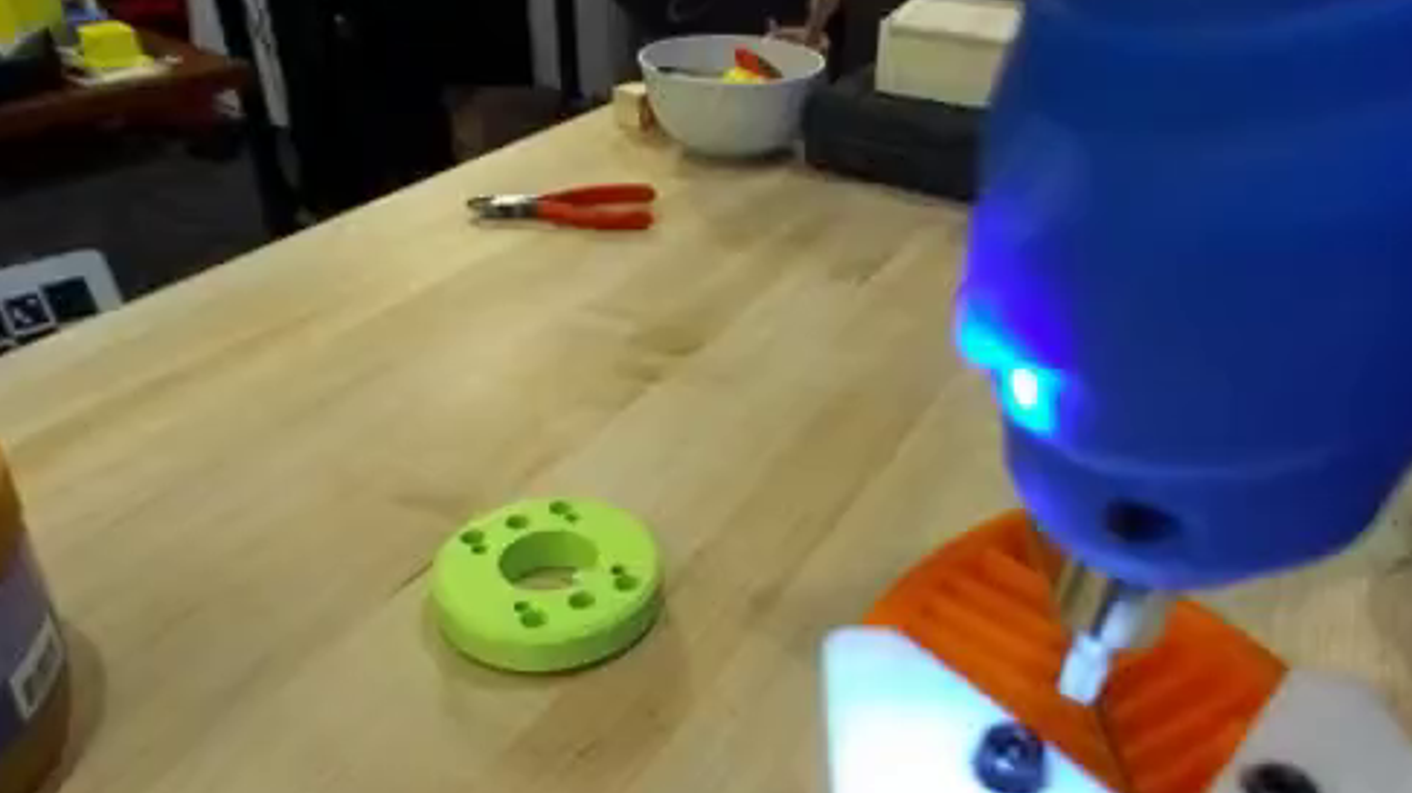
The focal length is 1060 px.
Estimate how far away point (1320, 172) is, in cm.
6.7
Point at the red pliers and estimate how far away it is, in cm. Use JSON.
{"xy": [570, 207], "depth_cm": 74.7}
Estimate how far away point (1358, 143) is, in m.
0.066
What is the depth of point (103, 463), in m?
0.489
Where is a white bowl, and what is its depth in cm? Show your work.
Location: (733, 120)
Edge pixels: (649, 95), (806, 95)
Size in pixels = 806 - 649 = 157 px
Actual size ≈ 12.3 cm
Distance = focal length × actual size / size in pixels = 1060 × 12.3 / 157 = 83.0 cm
